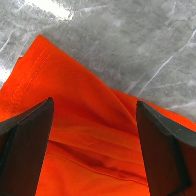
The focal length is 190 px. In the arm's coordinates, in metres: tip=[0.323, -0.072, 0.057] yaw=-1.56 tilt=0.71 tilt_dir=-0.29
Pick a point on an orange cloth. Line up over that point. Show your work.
Orange cloth: pixel (88, 124)
Spot straight below the gripper: (87, 92)
Error right in the image ≈ 0.001 m
Error up in the image ≈ -0.032 m
Image right, in the arm's axes = (cos(yaw), sin(yaw)) = (cos(-1.56), sin(-1.56)) = (0.011, -1.000)
Image up, in the arm's axes = (-sin(yaw), cos(yaw)) = (1.000, 0.011)
Move = error right · image right + error up · image up = 0.001 · (0.011, -1.000) + (-0.032) · (1.000, 0.011) = (-0.032, -0.001) m
Target = tip + move = (0.323, -0.072) + (-0.032, -0.001) = (0.291, -0.073) m
Length of the move = √((-0.032)² + (-0.001)²) = 0.032 m
Lined up already (within 0.02 m)? 0.032 ≥ 0.02, so no
